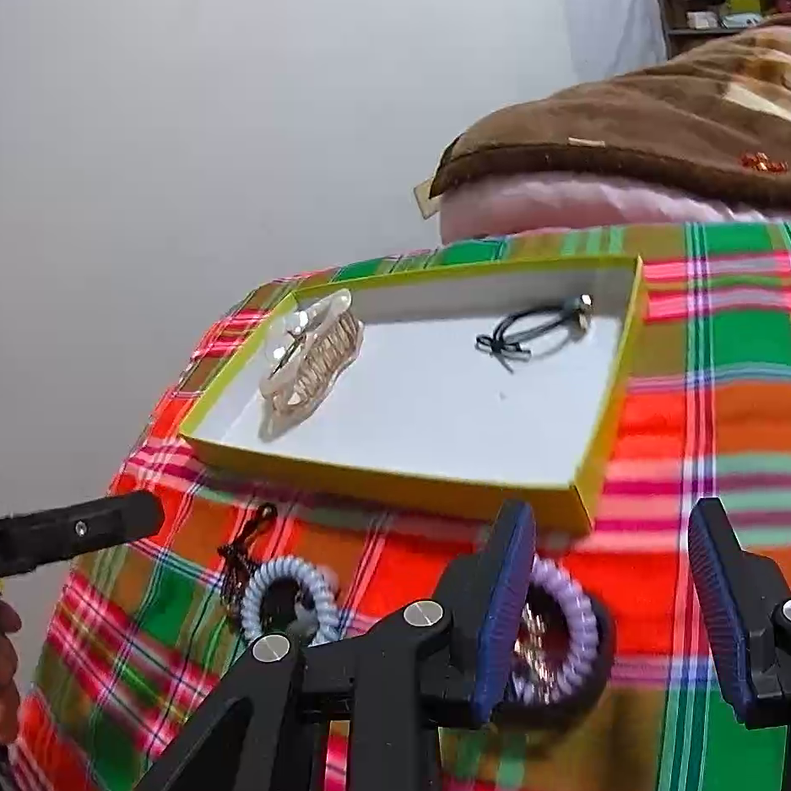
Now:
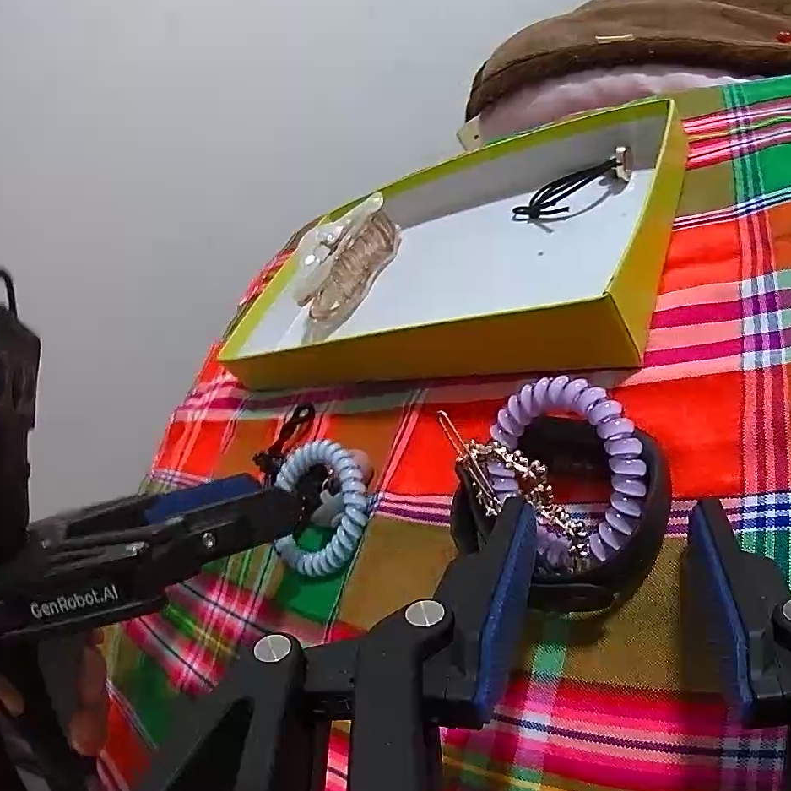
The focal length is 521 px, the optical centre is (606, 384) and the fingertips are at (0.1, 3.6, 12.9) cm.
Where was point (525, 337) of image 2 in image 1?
[491, 498]
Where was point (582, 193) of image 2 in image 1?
[545, 337]
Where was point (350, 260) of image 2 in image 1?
[316, 360]
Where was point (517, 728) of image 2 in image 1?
out of view
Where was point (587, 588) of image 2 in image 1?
[545, 713]
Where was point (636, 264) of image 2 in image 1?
[597, 448]
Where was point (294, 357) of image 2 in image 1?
[262, 460]
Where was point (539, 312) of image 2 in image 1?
[507, 489]
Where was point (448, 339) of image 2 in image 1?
[417, 487]
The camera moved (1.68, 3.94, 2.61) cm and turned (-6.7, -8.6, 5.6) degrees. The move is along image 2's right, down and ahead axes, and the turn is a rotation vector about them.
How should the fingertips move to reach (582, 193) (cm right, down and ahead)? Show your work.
Same point in image 1: (545, 337)
Lens distortion: too large to triangulate
Estimated depth ≈ 26.2 cm
Right of the camera ≈ -1.3 cm
Down from the camera ≈ -10.1 cm
From the fingertips = (right, down, depth) - fingertips = (-1.3, -10.1, 26.2) - (0.1, 3.6, 12.9) = (-1.4, -13.7, 13.3) cm
Would closing now pinch that exact spot? no
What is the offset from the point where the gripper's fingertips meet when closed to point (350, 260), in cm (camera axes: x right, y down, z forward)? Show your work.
Same point in image 1: (316, 360)
Lens distortion: too large to triangulate
Estimated depth ≈ 28.2 cm
Right of the camera ≈ -15.5 cm
Down from the camera ≈ -7.5 cm
From the fingertips = (right, down, depth) - fingertips = (-15.5, -7.5, 28.2) - (0.1, 3.6, 12.9) = (-15.6, -11.1, 15.3) cm
Would closing now pinch that exact spot? no
